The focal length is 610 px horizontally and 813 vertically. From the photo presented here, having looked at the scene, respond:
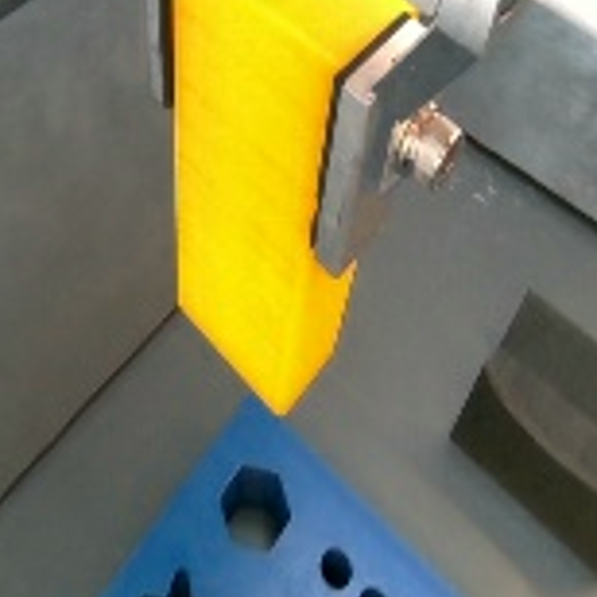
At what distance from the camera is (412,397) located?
0.484m

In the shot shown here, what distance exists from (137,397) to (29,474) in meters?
0.089

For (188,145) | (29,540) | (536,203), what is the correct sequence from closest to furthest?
1. (188,145)
2. (29,540)
3. (536,203)

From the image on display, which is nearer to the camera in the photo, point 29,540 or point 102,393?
point 29,540

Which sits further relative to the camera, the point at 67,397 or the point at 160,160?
the point at 160,160

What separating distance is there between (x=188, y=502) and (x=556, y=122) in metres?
0.426

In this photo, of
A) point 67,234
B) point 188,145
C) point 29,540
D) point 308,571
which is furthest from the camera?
point 67,234

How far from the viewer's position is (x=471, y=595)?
1.380ft

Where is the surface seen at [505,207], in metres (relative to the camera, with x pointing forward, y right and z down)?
(0.586, 0.189, -0.064)

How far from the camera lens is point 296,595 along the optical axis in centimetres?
35.7

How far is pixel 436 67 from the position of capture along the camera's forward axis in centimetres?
11.1

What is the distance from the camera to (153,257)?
0.475 metres

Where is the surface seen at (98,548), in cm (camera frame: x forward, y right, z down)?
(40.3, -13.6, 12.8)

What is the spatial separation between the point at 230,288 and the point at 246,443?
0.782 feet

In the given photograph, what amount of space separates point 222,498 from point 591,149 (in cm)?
41.0

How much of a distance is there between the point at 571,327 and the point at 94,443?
1.190 feet

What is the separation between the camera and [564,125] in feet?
1.904

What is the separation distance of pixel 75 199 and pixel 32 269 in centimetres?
5.0

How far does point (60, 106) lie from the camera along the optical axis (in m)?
0.421

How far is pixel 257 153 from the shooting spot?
0.136 metres

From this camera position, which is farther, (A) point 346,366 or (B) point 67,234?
(A) point 346,366

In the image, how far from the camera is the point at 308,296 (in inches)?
6.09

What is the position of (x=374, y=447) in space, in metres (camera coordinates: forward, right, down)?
(0.461, 0.054, 0.082)
